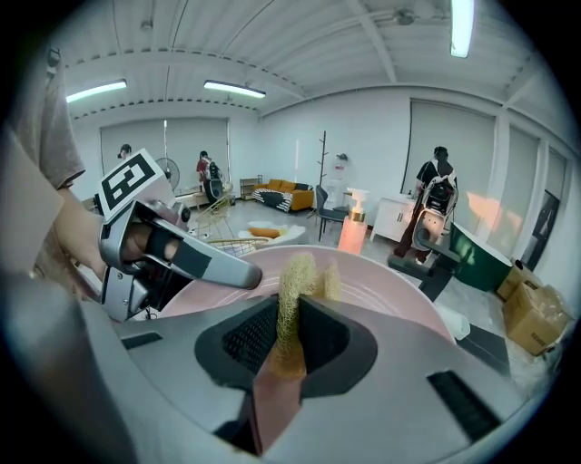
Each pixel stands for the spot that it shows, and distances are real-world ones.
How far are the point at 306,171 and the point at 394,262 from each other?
322.7 cm

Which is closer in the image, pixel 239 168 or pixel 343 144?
pixel 343 144

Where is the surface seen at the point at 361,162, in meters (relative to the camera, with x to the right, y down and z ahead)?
(1.355, -1.242, 2.250)

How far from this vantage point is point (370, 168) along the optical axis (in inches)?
85.56

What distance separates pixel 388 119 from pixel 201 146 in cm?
444.2

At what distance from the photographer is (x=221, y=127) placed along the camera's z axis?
323.7 cm

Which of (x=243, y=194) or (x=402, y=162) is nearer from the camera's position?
(x=402, y=162)

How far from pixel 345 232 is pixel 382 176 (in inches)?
98.77

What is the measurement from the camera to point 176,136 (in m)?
2.588

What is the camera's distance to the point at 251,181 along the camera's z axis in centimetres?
430.5

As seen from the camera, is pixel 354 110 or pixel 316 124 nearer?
pixel 354 110

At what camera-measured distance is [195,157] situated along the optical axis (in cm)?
314.2

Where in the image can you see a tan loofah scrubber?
(297, 276)

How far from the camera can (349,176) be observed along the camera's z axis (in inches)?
97.37

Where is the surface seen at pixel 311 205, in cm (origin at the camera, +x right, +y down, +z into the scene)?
(54.8, -57.6, 328.6)

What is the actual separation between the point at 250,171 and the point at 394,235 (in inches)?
166.85

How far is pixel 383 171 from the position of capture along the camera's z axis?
6.702ft

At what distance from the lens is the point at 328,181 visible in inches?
106.39
